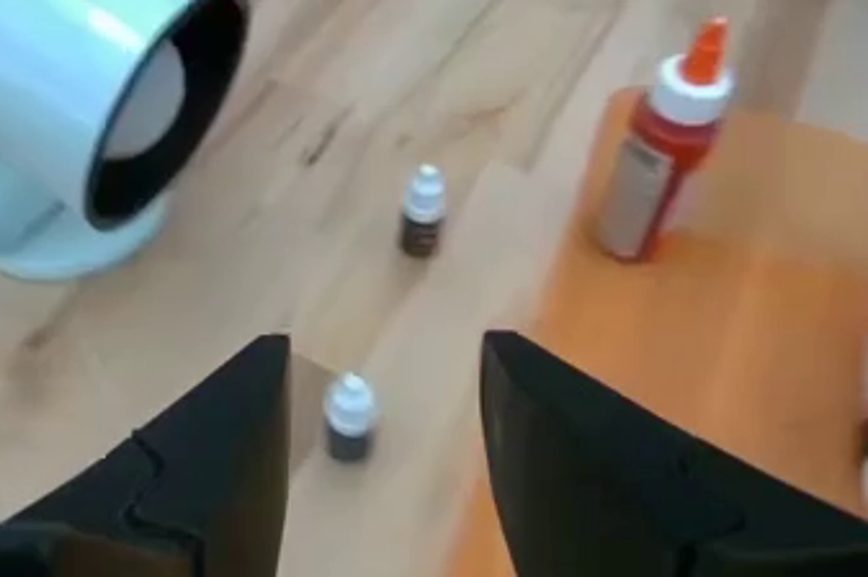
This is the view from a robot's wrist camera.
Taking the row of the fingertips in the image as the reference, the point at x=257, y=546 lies below it.
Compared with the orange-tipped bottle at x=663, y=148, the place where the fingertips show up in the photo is lower.
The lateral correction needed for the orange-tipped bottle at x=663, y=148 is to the right.
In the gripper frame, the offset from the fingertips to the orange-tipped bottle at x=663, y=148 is 127 mm right, 27 mm down and 228 mm forward.
